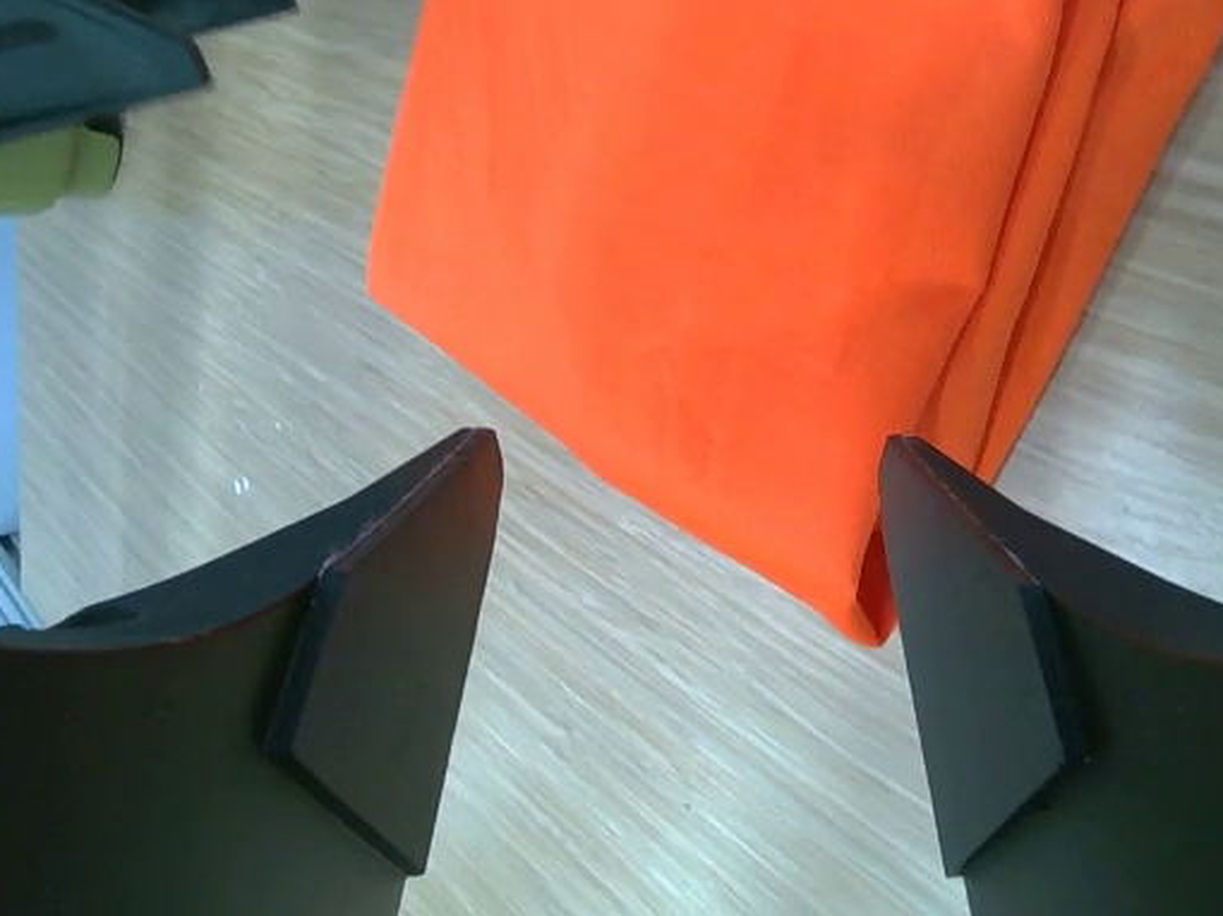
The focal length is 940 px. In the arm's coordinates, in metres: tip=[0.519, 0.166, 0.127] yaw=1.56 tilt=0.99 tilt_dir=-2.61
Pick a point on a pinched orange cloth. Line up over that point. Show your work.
Pinched orange cloth: at (802, 85)
Spot straight below the gripper: (887, 405)
Gap right in the image ≈ -0.024 m
Gap up in the image ≈ 0.073 m
Image right, in the arm's axes = (cos(yaw), sin(yaw)) = (cos(1.56), sin(1.56)) = (0.011, 1.000)
Image up, in the arm's axes = (-sin(yaw), cos(yaw)) = (-1.000, 0.011)
Move = gap right × image right + gap up × image up = -0.024 × (0.011, 1.000) + 0.073 × (-1.000, 0.011) = (-0.073, -0.023) m
New position = tip + move = (0.519, 0.166) + (-0.073, -0.023) = (0.446, 0.143) m
Distance to move = √((-0.073)² + (-0.023)²) = 0.077 m
Lined up already (within 0.02 m)? 0.077 ≥ 0.02, so no
